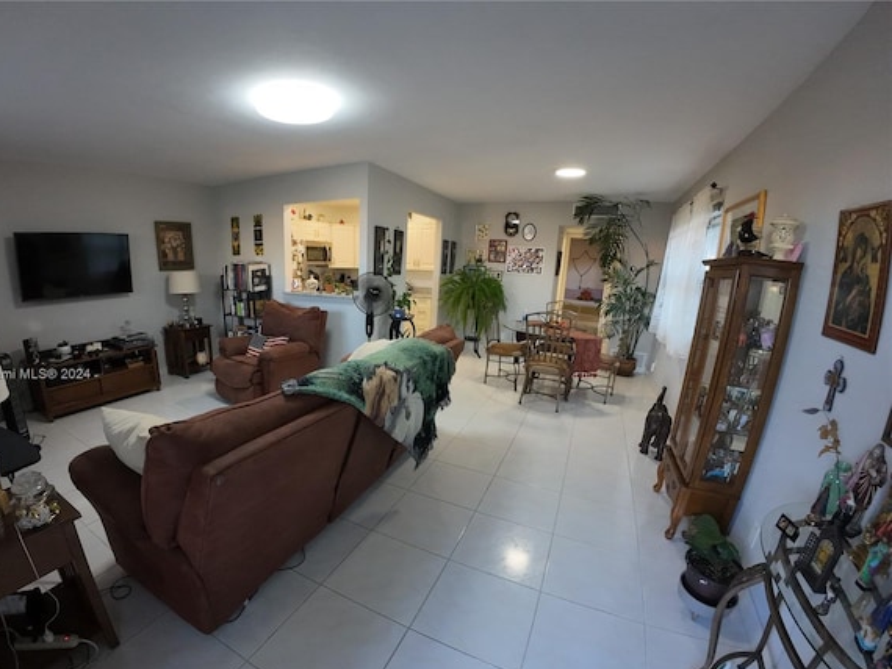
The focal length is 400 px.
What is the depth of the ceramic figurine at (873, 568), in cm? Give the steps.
Edge pixels: (886, 542), (859, 586)
Physical size ≈ 11.9 cm
Size in the image = √((886 - 859)² + (586 - 542)²) = 52 px
Depth = focal length × physical size / size in the image = 400 × 11.9 / 52 = 91.5 cm
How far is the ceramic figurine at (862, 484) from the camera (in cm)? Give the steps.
Edge pixels: (886, 448), (845, 527)
Physical size ≈ 23.4 cm
Size in the image = √((886 - 845)² + (527 - 448)²) = 89 px
Depth = focal length × physical size / size in the image = 400 × 23.4 / 89 = 105.2 cm
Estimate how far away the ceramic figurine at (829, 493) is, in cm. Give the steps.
Edge pixels: (844, 460), (819, 521)
Physical size ≈ 19.0 cm
Size in the image = √((844 - 819)² + (521 - 460)²) = 66 px
Depth = focal length × physical size / size in the image = 400 × 19.0 / 66 = 115.2 cm
